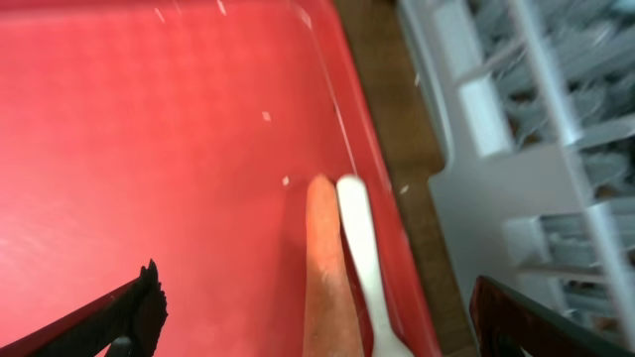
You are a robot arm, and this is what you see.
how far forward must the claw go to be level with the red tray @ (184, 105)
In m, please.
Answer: 0.128
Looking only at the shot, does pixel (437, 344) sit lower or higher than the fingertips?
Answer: lower
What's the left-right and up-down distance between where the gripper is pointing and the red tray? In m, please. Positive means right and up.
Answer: -0.083, 0.026
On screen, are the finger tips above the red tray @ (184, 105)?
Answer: no
